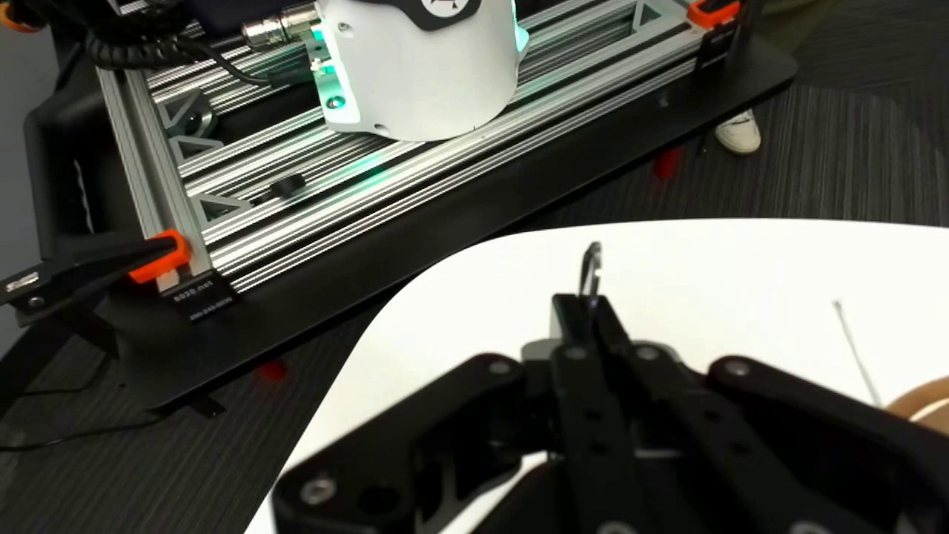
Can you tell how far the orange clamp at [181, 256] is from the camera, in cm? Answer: 37 cm
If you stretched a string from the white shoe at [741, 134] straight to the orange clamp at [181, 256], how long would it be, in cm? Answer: 128 cm
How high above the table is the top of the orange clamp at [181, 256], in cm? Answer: 5 cm
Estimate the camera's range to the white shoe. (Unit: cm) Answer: 130 cm
